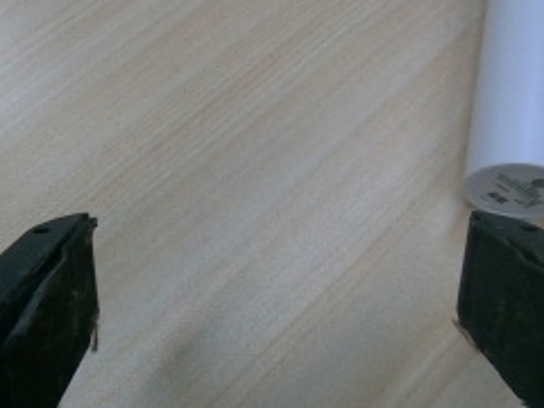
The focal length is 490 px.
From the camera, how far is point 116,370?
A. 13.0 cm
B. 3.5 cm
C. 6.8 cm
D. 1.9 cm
A.
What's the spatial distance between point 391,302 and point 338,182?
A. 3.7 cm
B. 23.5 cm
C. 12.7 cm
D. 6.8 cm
A.
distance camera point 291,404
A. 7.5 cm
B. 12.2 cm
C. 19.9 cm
B.
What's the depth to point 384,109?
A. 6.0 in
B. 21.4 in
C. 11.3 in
A.
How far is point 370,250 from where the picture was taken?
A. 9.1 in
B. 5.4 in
B.
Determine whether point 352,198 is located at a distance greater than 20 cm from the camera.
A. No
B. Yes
A.
